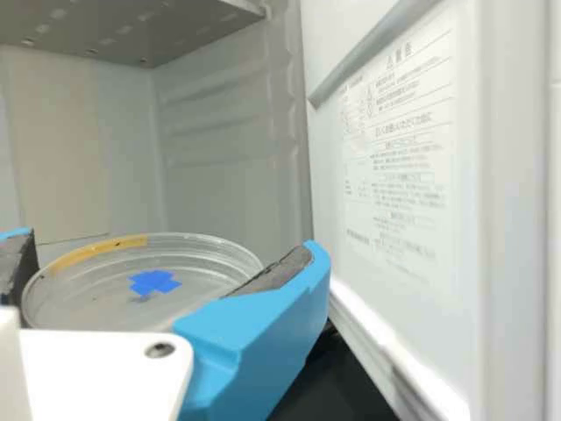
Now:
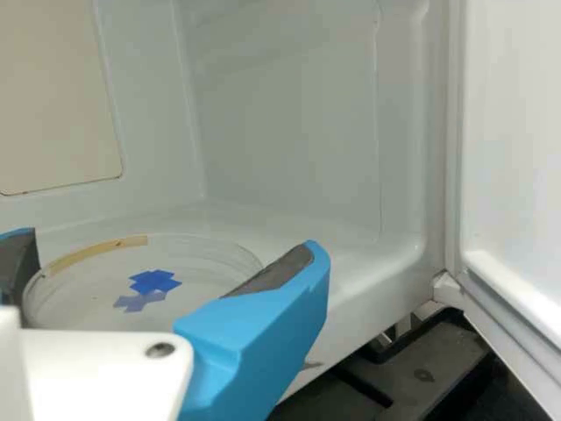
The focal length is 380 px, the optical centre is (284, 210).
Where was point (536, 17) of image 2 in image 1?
[327, 168]
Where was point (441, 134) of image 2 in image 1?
[309, 209]
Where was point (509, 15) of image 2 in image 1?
[321, 164]
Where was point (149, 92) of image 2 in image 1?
[136, 173]
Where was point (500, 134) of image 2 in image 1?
[323, 212]
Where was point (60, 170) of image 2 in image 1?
[70, 224]
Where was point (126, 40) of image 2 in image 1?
[123, 140]
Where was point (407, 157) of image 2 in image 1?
[293, 221]
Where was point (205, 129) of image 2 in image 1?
[173, 198]
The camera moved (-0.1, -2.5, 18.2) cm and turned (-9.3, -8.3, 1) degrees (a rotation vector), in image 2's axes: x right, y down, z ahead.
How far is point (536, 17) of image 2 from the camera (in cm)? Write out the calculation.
Same point in image 1: (327, 168)
Lens distortion: small
With the camera's turn undone = (327, 168) rotated by (9.3, 8.3, -1) degrees = (385, 100)
Parallax in x = 385 - 536 = -151 px
Pixels from centre = 385 - 284 = 101 px
Depth = (focal length × move right - pixels from centre × move ahead) / parallax = (380 × (-0.1) - 101 × 18.2) / (-151) = (-38 - 1838.2) / (-151) = -1876.2 / (-151) = 12.4 cm
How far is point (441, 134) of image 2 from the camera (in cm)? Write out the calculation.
Same point in image 1: (309, 209)
Lens distortion: small
With the camera's turn undone = (309, 209) rotated by (9.3, 8.3, -1) degrees = (366, 145)
Parallax in x = 366 - 441 = -75 px
Pixels from centre = 366 - 284 = 82 px
Depth = (focal length × move right - pixels from centre × move ahead) / parallax = (380 × (-0.1) - 82 × 18.2) / (-75) = (-38 - 1492.4) / (-75) = -1530.4 / (-75) = 20.4 cm
